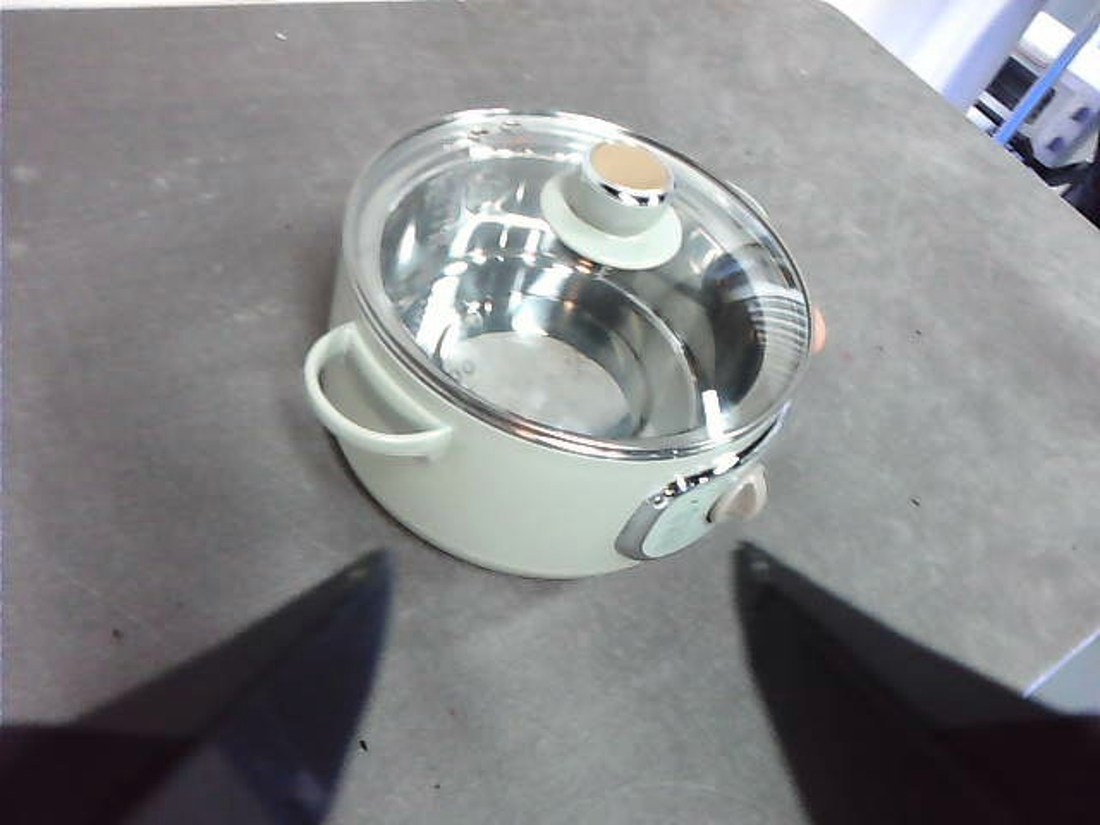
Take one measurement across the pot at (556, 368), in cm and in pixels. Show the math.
Real span ≈ 21.5 cm
Opposite edges: (336, 287), (786, 408)
Span in the image = √((786 - 336)² + (408 - 287)²) = 466 px
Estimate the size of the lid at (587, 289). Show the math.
Real span ≈ 23.2 cm
Opposite edges: (356, 186), (794, 382)
Span in the image = √((794 - 356)² + (382 - 186)²) = 480 px
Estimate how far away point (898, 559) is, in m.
0.511
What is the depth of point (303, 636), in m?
0.097
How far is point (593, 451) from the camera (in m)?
0.318
